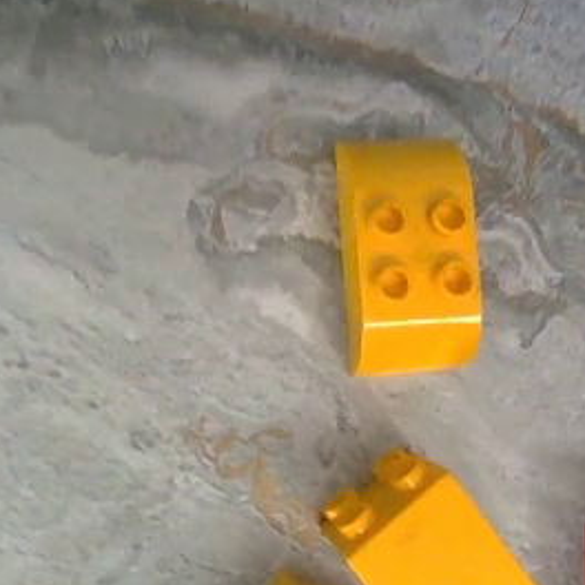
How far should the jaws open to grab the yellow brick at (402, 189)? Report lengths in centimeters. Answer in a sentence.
To grasp the yellow brick at (402, 189), the gripper must open about 3.4 cm.
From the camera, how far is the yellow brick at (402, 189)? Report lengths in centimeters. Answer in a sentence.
The yellow brick at (402, 189) is at a depth of 22.2 cm.
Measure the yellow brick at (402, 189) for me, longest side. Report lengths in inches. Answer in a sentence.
Taking its longest dimension, the yellow brick at (402, 189) measures about 2.3 in.
